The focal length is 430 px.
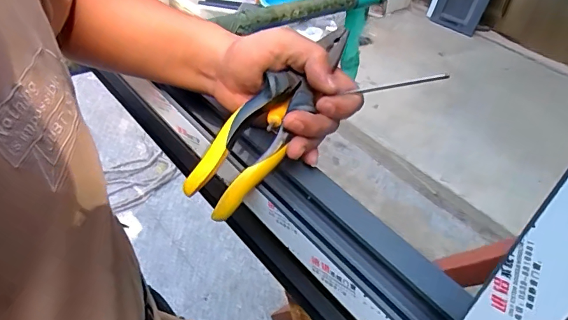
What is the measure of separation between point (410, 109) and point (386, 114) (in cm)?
13.6

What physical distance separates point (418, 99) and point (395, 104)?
0.129 m

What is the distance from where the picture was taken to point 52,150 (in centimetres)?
27.4

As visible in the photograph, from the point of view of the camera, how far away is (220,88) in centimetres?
41.3

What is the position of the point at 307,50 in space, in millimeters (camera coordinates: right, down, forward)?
(19, -91, 351)

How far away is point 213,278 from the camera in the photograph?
176.0 centimetres

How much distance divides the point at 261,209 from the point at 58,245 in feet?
0.524

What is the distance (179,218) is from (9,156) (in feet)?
5.842

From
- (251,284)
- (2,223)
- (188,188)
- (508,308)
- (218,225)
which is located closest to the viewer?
(508,308)

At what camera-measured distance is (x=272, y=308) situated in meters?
1.639

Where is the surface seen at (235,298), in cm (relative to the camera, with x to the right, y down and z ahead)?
(-19.3, 54.8, 168.6)

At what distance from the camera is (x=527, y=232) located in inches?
7.36

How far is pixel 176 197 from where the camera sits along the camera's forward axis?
2.053 meters

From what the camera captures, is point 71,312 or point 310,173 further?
point 310,173

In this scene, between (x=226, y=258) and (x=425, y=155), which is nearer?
(x=226, y=258)

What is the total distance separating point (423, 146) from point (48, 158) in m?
2.214

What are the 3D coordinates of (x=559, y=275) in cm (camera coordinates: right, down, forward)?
(11.9, 4.9, 18.3)

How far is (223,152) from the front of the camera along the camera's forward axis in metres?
0.365

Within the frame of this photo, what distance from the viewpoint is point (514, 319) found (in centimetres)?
20.9

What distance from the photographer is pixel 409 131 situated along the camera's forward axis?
2.318m

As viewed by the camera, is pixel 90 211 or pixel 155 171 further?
pixel 155 171

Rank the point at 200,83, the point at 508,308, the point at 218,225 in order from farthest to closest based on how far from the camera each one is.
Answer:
1. the point at 218,225
2. the point at 200,83
3. the point at 508,308

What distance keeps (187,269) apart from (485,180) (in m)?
1.520
